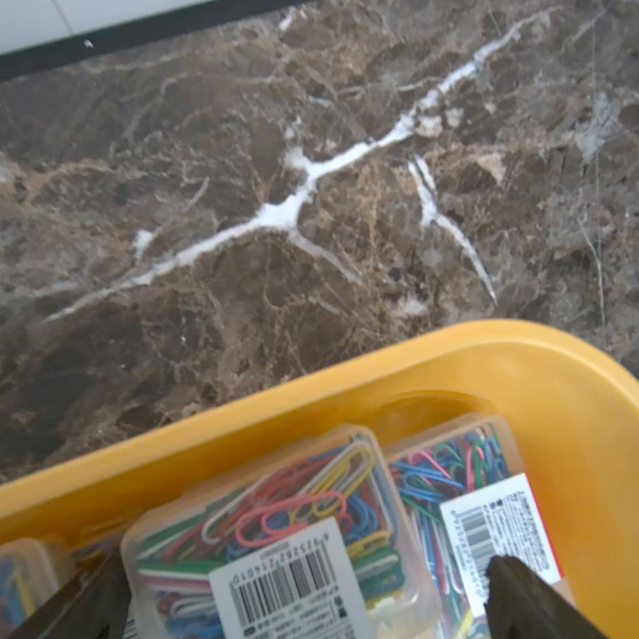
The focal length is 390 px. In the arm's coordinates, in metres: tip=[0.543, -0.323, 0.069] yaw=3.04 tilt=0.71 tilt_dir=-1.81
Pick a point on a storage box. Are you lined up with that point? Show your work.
Storage box: at (601, 390)
Spot straight below the gripper: (305, 574)
Gap right in the image ≈ 0.075 m
Gap up in the image ≈ 0.042 m
Image right, in the arm's axes = (cos(yaw), sin(yaw)) = (cos(3.04), sin(3.04)) = (-0.995, 0.101)
Image up, in the arm's axes = (-sin(yaw), cos(yaw)) = (-0.101, -0.995)
Move = gap right * image right + gap up * image up = 0.075 * (-0.995, 0.101) + 0.042 * (-0.101, -0.995) = (-0.079, -0.034) m
Target = tip + move = (0.543, -0.323) + (-0.079, -0.034) = (0.464, -0.357) m
Length of the move = sqrt((-0.079)^2 + (-0.034)^2) = 0.086 m
Lined up (within 0.02 m)? 0.086 >= 0.02, so no
